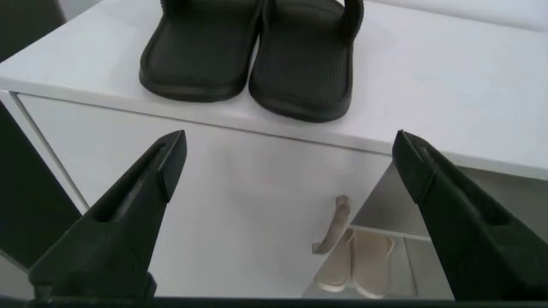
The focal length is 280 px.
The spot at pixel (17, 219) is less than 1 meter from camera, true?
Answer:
yes
